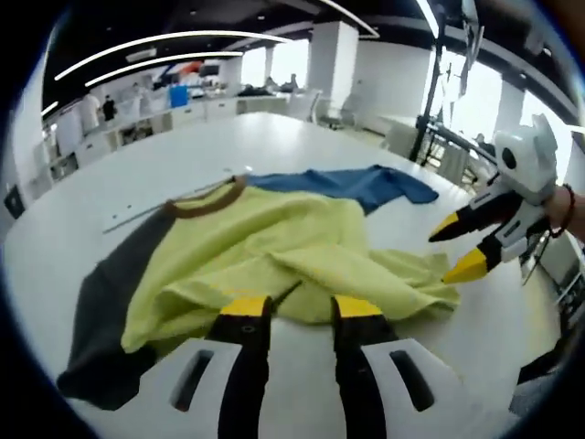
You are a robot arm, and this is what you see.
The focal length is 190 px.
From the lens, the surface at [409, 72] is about 283.6 centimetres away.
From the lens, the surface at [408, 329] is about 13.4 centimetres away.
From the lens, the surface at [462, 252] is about 21.8 centimetres away.
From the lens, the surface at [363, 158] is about 46.4 centimetres away.
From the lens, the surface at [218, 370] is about 4.4 centimetres away.
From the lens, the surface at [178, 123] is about 155.0 centimetres away.
